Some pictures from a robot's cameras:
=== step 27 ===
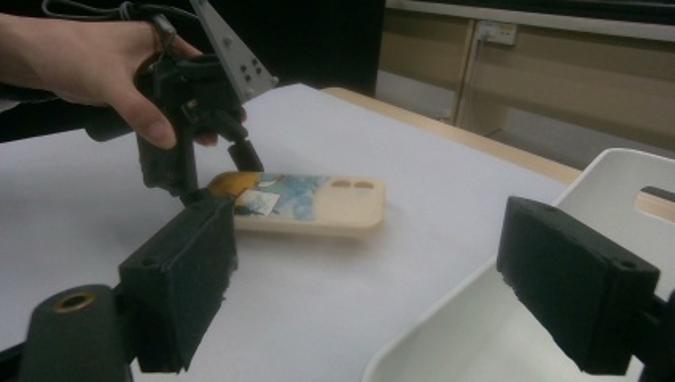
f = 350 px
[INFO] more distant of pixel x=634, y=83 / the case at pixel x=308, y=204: Pixel x=634, y=83
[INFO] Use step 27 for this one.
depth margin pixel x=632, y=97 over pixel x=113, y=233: 37.9 inches
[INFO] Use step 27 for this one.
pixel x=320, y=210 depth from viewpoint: 11.5 inches
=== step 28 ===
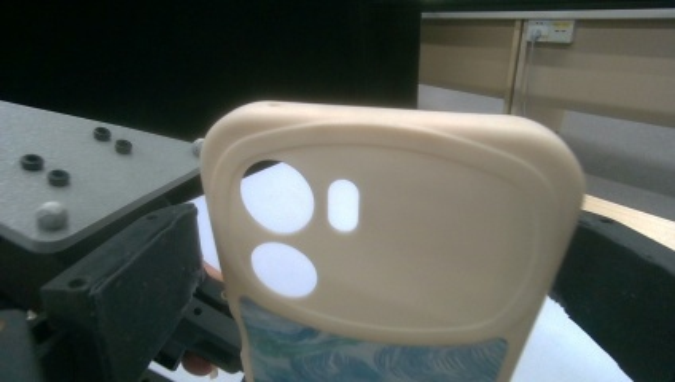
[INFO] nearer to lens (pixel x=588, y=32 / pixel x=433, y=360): Pixel x=433, y=360
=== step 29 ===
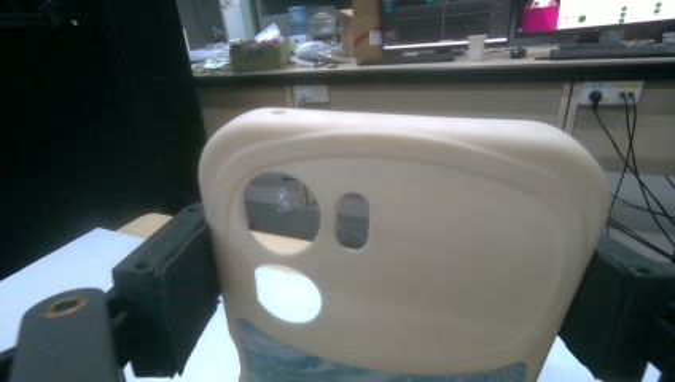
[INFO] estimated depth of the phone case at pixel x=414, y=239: 2.8 inches
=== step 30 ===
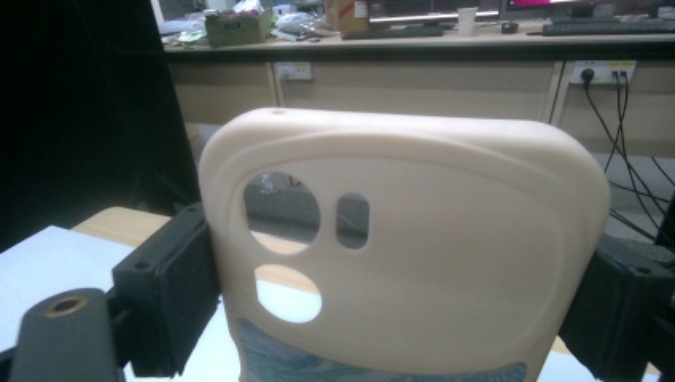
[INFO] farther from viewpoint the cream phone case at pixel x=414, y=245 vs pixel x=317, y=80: Pixel x=317, y=80
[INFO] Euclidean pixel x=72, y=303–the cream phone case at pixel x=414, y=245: 2.5 inches
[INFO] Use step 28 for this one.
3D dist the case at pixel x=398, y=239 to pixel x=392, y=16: 56.4 inches
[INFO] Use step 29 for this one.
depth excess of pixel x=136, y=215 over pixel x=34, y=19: 16.1 inches
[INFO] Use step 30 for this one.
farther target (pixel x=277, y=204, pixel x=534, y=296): Pixel x=277, y=204
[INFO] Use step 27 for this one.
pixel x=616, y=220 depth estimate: 10.5 inches
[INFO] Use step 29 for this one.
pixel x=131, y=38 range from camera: 50.9 inches
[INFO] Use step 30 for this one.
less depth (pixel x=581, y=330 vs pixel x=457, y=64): Pixel x=581, y=330
